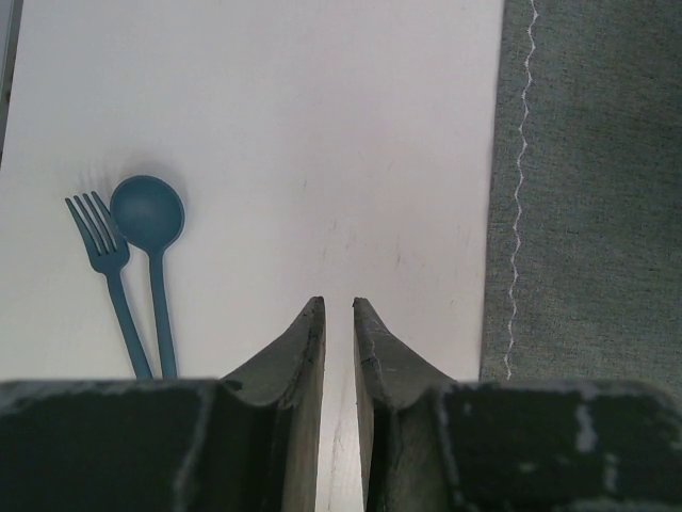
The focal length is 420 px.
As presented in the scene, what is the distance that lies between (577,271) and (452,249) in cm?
9.3

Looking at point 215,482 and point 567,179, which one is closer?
point 215,482

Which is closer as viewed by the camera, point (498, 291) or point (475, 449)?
point (475, 449)

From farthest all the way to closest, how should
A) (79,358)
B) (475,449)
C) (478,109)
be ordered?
(478,109), (79,358), (475,449)

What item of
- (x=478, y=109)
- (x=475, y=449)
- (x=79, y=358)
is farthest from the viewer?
(x=478, y=109)

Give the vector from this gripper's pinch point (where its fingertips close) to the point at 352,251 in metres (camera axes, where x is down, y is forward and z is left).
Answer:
(-0.022, 0.122, -0.007)

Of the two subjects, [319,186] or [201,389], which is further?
[319,186]

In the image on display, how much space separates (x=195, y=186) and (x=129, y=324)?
9.3cm

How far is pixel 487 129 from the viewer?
283 millimetres

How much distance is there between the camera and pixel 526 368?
28.5 centimetres

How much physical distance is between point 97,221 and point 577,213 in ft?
1.032

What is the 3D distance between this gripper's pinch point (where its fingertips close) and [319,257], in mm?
122

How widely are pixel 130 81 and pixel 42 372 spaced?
0.187 metres

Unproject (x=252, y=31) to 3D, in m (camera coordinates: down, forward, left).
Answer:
(-0.145, 0.265, 0.059)

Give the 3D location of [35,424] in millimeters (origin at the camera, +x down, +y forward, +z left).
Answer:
(13, 32, 24)

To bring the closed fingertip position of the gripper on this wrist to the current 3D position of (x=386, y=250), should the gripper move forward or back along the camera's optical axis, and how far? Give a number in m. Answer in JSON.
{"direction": "forward", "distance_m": 0.125}

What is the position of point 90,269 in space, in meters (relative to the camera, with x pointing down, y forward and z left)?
(0.008, 0.252, 0.156)

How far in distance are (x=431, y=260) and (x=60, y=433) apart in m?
0.259

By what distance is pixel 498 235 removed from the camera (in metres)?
0.283

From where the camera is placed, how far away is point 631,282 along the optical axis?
0.968 ft

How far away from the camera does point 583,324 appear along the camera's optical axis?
11.40 inches

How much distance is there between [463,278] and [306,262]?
106mm

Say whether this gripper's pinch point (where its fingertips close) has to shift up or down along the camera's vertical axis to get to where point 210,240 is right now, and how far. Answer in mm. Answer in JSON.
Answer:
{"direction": "up", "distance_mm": 29}

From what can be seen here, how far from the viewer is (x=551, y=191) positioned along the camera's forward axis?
0.288 meters

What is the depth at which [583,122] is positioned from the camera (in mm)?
291

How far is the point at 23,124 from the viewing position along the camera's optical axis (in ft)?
0.816

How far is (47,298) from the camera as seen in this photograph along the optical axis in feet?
0.819
